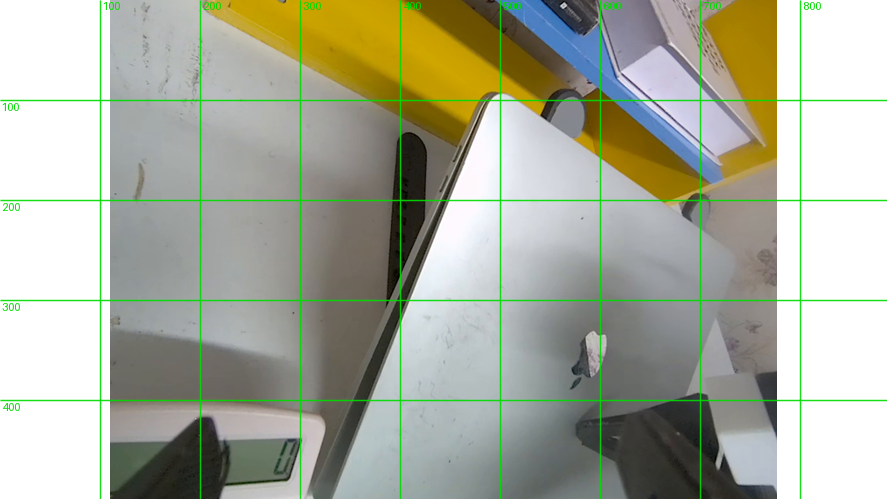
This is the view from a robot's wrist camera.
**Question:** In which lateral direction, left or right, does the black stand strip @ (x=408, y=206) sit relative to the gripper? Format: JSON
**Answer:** {"estimate": "left"}

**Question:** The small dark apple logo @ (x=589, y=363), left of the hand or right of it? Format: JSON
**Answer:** {"estimate": "right"}

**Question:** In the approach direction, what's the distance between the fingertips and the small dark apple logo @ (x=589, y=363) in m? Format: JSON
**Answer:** {"estimate_m": 0.140}

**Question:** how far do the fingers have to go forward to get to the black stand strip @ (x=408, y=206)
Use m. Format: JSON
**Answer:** {"estimate_m": 0.243}

